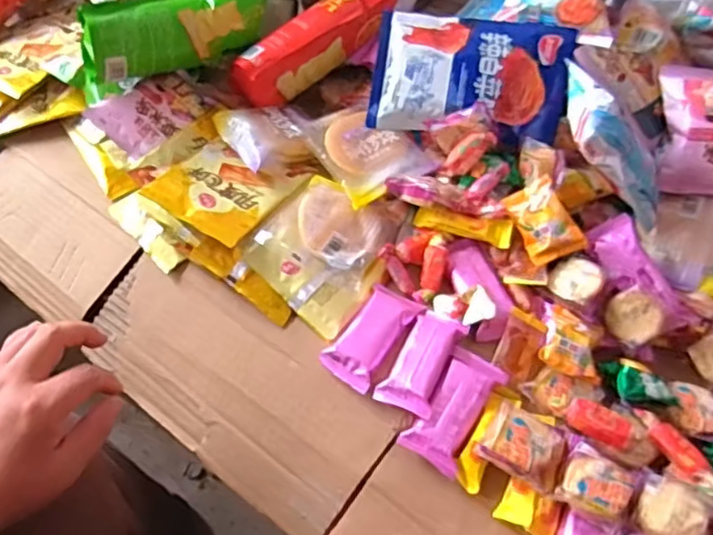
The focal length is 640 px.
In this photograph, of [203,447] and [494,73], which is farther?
[494,73]

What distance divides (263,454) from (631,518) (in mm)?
259

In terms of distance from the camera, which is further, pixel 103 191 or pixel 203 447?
pixel 103 191

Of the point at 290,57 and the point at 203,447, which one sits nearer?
the point at 203,447

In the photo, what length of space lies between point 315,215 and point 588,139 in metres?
0.230

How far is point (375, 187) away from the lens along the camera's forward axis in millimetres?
585

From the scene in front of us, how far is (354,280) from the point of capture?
0.553m

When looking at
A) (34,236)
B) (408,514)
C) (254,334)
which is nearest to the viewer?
(408,514)

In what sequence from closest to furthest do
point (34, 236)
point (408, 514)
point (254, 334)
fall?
point (408, 514), point (254, 334), point (34, 236)

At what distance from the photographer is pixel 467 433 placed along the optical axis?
50.2cm

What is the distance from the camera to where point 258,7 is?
646mm

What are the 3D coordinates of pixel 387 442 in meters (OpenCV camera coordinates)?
(0.020, 0.132, 0.507)

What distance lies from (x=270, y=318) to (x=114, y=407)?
0.159 meters

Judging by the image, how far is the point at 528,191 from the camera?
1.899ft

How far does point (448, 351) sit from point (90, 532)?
30.4 centimetres

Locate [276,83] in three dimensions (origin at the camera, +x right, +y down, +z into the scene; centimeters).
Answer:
(-8.3, -18.6, 63.3)

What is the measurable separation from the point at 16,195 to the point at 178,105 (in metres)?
0.198

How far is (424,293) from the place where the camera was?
1.862ft

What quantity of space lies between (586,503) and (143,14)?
21.43 inches

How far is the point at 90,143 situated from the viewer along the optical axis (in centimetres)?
64.2

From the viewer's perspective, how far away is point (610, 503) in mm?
470

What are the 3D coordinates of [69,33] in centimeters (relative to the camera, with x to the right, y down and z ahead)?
(-34.8, -28.3, 71.5)

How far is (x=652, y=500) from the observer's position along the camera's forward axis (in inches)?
18.82
